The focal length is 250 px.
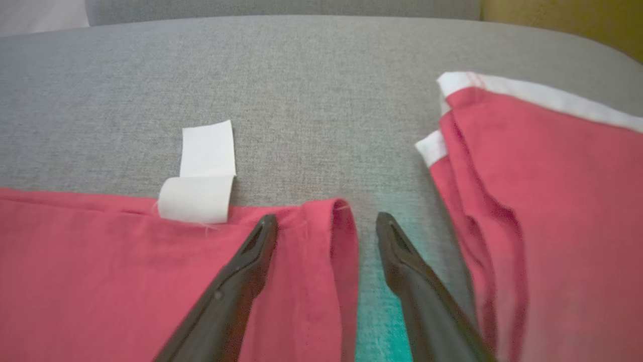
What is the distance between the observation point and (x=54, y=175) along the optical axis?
11.5 cm

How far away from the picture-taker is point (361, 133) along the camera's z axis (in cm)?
13.1

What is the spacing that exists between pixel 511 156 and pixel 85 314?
0.542 ft

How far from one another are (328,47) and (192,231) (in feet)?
0.491

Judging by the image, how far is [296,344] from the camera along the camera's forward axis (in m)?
0.086

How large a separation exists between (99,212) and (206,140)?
0.056 meters

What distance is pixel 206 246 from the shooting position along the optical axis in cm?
9.9

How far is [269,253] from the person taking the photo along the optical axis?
0.304 feet

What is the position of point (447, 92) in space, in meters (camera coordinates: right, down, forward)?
(0.053, -0.046, 0.103)

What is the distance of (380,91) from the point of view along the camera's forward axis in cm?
14.7

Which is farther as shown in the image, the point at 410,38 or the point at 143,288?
the point at 410,38

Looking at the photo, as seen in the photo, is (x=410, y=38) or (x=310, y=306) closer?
(x=310, y=306)

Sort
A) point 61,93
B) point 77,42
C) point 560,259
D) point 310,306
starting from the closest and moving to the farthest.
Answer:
point 560,259, point 310,306, point 61,93, point 77,42

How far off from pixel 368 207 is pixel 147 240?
0.093 m

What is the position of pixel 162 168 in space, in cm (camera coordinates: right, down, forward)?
(-7.7, -1.6, 11.8)

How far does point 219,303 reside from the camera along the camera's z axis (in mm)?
67

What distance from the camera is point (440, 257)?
104mm

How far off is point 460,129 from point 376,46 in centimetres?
11.5

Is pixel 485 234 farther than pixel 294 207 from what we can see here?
No

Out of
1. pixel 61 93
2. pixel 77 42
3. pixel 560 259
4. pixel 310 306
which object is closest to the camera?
pixel 560 259

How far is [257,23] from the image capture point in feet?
0.635

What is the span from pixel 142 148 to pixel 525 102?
0.180 meters

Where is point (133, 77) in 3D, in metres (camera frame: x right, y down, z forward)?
(-0.118, -0.077, 0.151)
